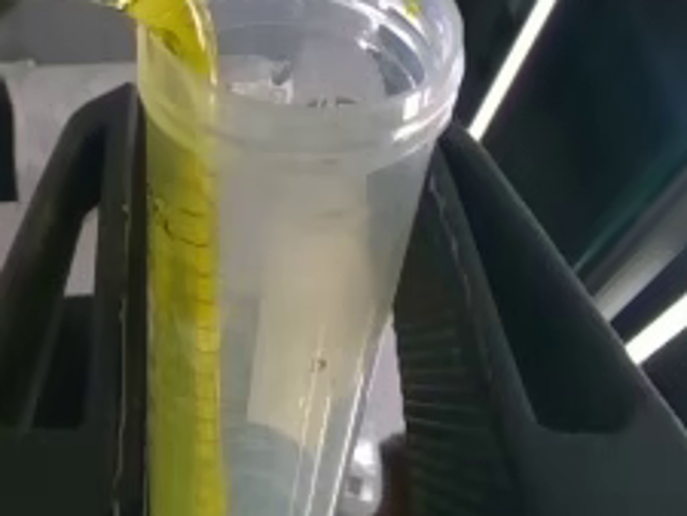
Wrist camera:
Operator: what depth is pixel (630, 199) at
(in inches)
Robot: 154.8
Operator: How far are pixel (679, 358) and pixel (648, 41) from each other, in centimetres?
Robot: 126.9
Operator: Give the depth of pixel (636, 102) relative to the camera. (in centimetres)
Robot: 399.6
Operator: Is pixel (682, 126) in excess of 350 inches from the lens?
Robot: nope
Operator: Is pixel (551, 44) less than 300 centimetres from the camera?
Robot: nope
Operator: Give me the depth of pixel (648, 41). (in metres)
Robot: 3.858
